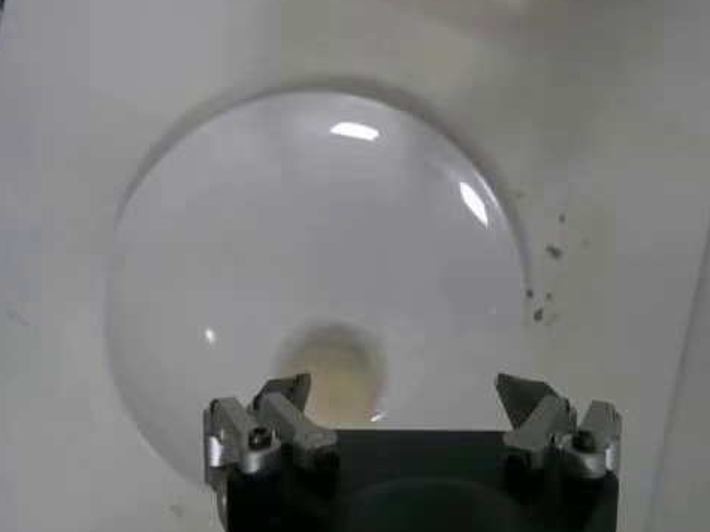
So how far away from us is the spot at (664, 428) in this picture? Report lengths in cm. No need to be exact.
44 centimeters.
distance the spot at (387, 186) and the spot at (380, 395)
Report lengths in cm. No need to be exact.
17 centimeters.
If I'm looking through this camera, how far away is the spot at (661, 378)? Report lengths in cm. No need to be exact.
43 centimeters.
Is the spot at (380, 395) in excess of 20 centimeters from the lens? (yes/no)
Yes.
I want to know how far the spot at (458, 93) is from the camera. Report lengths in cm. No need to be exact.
40 centimeters.
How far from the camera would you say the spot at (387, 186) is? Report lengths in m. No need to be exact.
0.38 meters.
